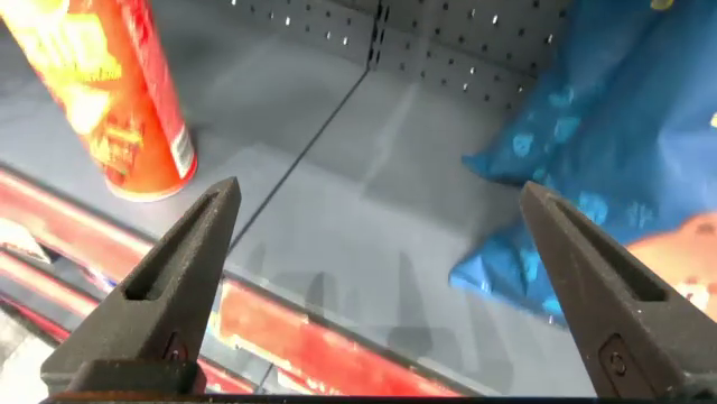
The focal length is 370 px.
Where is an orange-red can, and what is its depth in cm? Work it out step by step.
Location: (111, 102)
Endpoints: (63, 112), (163, 49)
Span in the image = sqrt((163 - 63)^2 + (112 - 49)^2) = 118 px
True span: about 7.2 cm
Depth = focal length * true span / span in the image = 370 * 7.2 / 118 = 22.6 cm
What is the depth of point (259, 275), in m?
0.260
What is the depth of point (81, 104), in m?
0.214
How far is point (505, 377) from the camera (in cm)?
24.5
